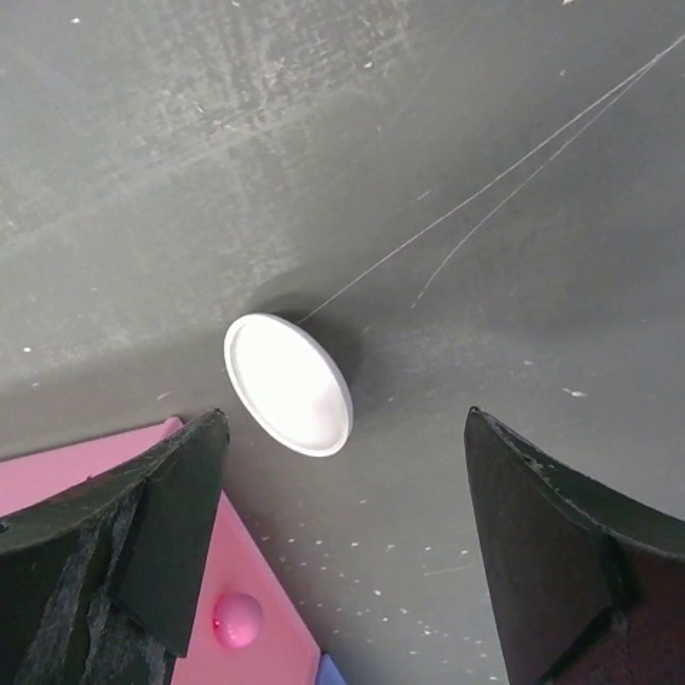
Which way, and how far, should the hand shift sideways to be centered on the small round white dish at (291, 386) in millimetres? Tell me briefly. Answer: Something like 18 mm left.
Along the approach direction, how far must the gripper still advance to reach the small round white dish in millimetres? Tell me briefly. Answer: Around 28 mm forward.
